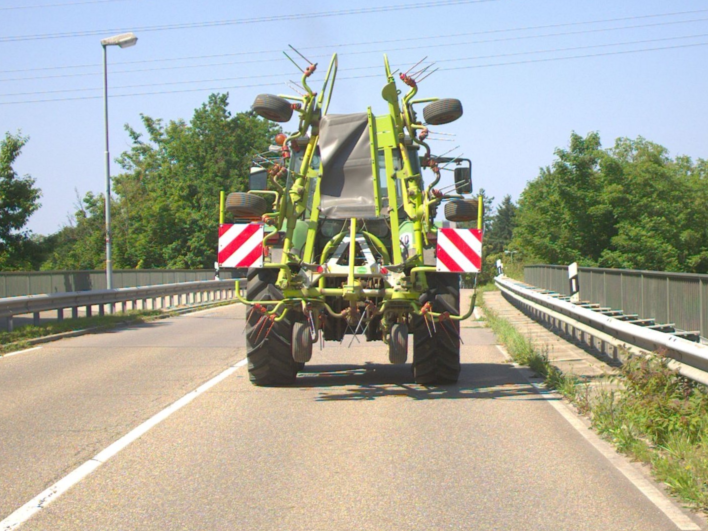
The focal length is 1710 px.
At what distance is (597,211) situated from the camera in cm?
6076

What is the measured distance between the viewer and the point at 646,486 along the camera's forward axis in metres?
10.6

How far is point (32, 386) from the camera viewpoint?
18002 millimetres

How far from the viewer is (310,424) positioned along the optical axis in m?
14.1

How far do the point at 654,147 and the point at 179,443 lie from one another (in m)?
61.8

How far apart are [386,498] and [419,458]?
1.86 metres

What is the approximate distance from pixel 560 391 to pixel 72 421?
5.30m

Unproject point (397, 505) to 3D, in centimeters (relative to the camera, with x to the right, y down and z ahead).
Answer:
(25, 137, 985)

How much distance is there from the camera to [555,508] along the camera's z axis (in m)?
9.69

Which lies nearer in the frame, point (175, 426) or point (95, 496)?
point (95, 496)

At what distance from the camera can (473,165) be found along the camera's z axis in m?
20.0

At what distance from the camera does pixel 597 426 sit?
14.0m

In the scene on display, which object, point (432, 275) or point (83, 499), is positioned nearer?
point (83, 499)

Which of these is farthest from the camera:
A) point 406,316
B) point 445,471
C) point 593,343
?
point 593,343

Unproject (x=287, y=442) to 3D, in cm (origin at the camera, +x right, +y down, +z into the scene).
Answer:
(-50, 132, 1289)

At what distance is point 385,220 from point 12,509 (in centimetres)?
915

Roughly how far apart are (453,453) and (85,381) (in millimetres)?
7267

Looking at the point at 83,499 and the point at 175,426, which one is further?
the point at 175,426

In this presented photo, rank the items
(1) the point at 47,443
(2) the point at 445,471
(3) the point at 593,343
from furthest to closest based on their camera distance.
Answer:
(3) the point at 593,343, (1) the point at 47,443, (2) the point at 445,471

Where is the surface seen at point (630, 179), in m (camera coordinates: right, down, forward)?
(9.73, -3.01, 60.16)

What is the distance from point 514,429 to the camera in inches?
540

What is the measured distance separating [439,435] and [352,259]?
3.82 metres

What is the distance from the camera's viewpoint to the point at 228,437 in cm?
1316
